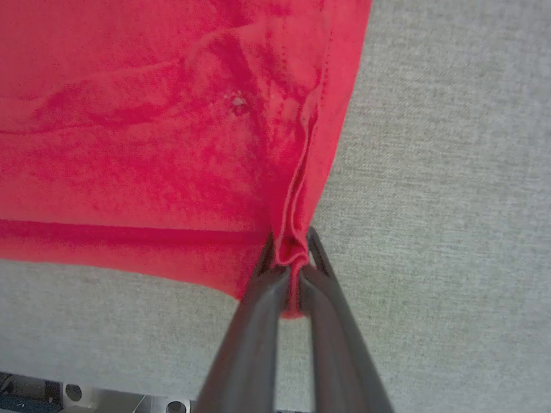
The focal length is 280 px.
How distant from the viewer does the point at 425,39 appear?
0.305 feet

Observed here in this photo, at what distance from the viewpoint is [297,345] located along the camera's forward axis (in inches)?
4.73

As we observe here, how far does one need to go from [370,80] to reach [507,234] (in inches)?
3.05

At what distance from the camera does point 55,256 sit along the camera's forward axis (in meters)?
0.113

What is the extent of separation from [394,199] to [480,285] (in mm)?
50

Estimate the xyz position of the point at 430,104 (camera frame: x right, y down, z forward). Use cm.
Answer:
(5.4, -3.5, 9.6)

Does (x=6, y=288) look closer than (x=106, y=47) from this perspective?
No

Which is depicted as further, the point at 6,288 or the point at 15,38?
the point at 6,288

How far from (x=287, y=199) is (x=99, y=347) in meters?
0.112

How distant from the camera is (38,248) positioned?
0.112 m

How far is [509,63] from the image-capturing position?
93mm

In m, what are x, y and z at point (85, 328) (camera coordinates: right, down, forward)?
(-0.083, 0.054, 0.125)

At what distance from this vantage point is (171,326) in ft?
0.401

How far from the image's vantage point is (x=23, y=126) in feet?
0.331

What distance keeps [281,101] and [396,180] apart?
0.165ft

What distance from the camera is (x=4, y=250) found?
0.113 m

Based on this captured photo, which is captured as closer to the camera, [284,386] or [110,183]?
[110,183]

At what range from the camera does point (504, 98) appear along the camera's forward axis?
0.311ft

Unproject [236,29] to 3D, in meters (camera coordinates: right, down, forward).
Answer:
(-0.011, -0.052, 0.083)

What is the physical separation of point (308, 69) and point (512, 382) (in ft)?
0.505

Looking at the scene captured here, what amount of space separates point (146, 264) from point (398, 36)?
4.83 inches
